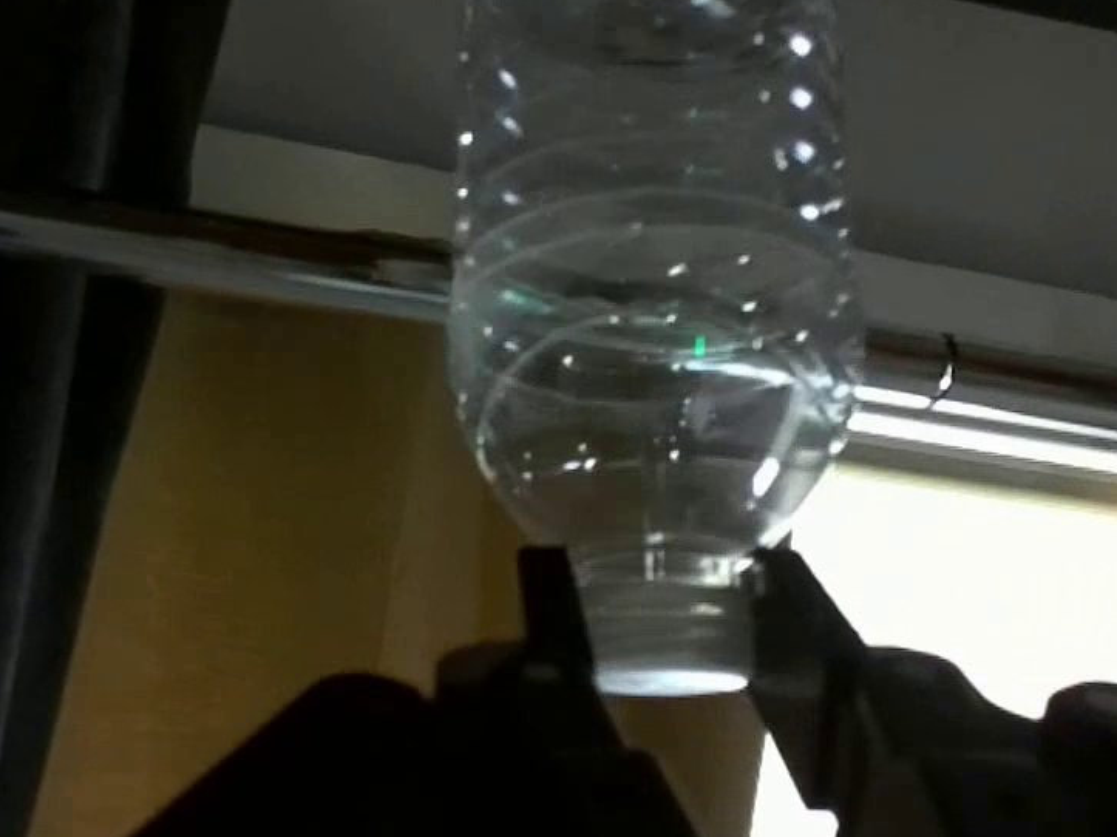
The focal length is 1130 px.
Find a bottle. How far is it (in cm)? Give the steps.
Location: (652, 289)
Edges: (450, 313), (858, 313)
Apparent size = 858 - 450 = 408 px
True size ≈ 5.6 cm
Depth = focal length * true size / apparent size = 1130 * 5.6 / 408 = 15.5 cm
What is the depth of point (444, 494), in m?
0.915
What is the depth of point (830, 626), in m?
0.141
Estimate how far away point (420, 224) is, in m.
1.012
